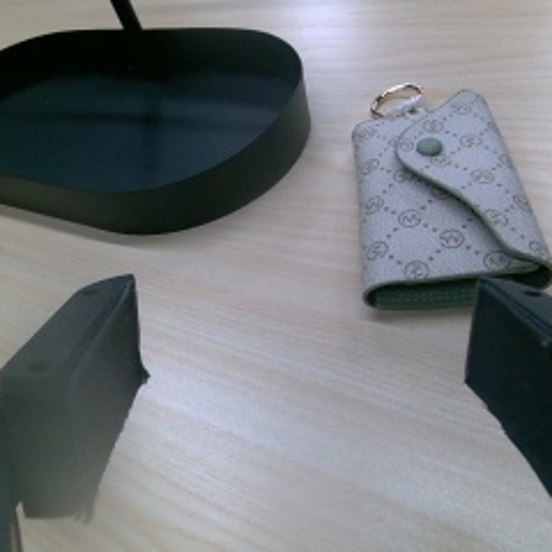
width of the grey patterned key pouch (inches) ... 2.3
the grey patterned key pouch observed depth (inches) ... 7.2
